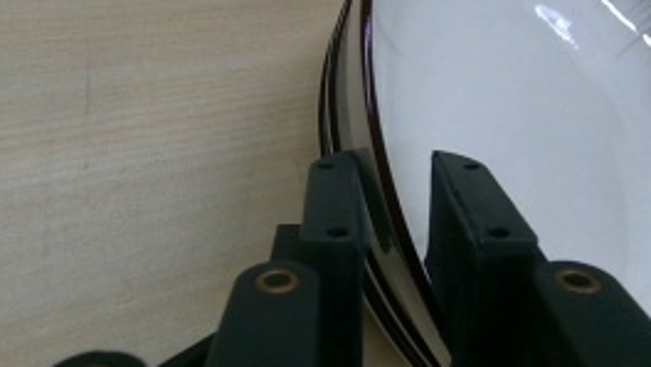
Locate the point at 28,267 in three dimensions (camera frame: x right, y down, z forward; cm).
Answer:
(-7.1, 2.0, 13.2)

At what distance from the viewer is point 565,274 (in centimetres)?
7.1

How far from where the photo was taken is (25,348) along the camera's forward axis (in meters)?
0.13

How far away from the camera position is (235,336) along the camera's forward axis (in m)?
0.06

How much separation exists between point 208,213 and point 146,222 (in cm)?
1.7

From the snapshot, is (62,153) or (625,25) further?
(625,25)

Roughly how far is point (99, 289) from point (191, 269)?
0.02m

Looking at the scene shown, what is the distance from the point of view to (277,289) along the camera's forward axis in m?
0.07

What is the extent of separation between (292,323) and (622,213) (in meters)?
0.17

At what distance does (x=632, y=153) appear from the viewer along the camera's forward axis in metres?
0.19

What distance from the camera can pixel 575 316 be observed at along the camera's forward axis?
6.2 centimetres

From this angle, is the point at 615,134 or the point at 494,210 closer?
the point at 494,210

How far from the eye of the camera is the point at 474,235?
3.03 inches

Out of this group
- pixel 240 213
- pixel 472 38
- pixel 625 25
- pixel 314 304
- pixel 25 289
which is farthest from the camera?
pixel 625 25

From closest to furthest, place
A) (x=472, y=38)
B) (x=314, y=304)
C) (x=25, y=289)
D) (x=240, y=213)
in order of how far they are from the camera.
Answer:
1. (x=314, y=304)
2. (x=25, y=289)
3. (x=240, y=213)
4. (x=472, y=38)

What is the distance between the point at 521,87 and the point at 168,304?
5.33 inches

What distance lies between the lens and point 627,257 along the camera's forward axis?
0.589 ft

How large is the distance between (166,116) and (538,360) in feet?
0.40

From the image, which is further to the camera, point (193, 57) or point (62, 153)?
point (193, 57)

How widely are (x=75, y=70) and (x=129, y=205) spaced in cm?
4.2

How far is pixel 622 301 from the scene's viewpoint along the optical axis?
64mm

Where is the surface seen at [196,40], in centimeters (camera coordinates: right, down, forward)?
(-4.1, -4.5, 16.9)

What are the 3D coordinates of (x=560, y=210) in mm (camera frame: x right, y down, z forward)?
(80, 9, 177)
